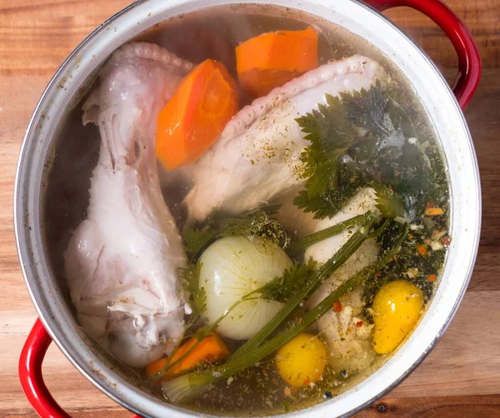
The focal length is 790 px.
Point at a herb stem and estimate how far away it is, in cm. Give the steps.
Location: (273, 344)
Endpoints: (172, 400), (407, 234)
Size in the image = √((407 - 172)² + (400 - 234)²) = 288 px
Physical size ≈ 16.0 cm
Depth = focal length × physical size / size in the image = 790 × 16.0 / 288 = 43.9 cm
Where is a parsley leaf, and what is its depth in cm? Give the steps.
Location: (337, 146)
Endpoints: (310, 211), (378, 82)
Size in the image = √((378 - 310)² + (211 - 82)²) = 146 px
Physical size ≈ 8.1 cm
Depth = focal length × physical size / size in the image = 790 × 8.1 / 146 = 43.8 cm
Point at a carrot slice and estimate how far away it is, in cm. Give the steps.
Location: (196, 114)
Endpoints: (164, 166), (224, 67)
Size in the image = √((224 - 164)² + (166 - 67)²) = 116 px
Physical size ≈ 6.5 cm
Depth = focal length × physical size / size in the image = 790 × 6.5 / 116 = 44.3 cm
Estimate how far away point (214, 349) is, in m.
0.44
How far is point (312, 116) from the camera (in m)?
0.44
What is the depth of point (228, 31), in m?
0.45
